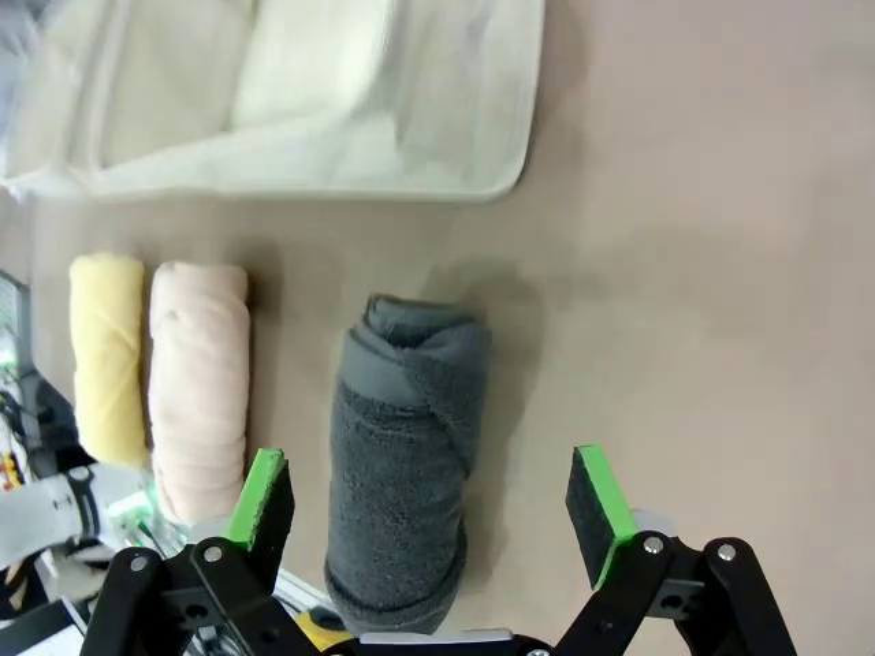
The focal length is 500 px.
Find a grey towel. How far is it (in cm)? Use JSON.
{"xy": [405, 458], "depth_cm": 21.9}
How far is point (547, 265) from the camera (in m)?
0.25
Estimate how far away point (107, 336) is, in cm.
40.7
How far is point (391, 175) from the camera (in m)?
0.24
